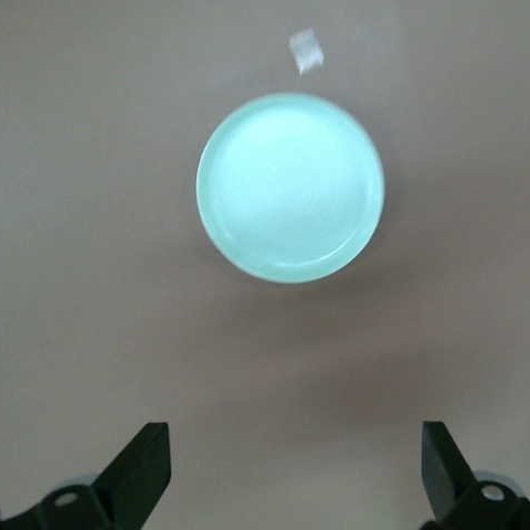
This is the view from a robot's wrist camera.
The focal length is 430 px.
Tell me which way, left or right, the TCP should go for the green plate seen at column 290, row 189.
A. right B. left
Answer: B.
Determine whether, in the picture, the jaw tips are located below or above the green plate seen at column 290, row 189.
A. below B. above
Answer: A.
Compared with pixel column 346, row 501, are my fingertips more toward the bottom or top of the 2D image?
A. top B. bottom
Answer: A.
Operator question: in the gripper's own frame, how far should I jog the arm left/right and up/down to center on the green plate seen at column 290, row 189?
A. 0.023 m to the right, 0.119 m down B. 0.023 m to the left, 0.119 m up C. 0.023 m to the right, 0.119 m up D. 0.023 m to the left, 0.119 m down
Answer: B.
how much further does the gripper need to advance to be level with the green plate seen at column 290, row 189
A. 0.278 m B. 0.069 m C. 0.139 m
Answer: A.
